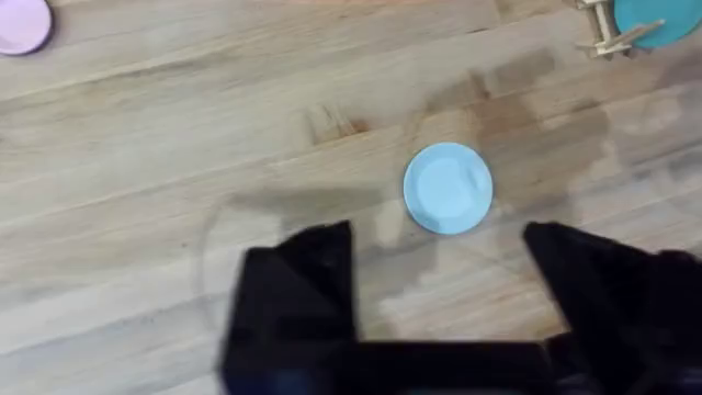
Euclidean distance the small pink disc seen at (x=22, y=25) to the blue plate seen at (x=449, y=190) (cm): 53.1
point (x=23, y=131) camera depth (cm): 45.3
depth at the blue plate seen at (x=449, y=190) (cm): 50.1
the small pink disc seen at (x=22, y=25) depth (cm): 45.2
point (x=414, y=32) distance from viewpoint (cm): 50.8
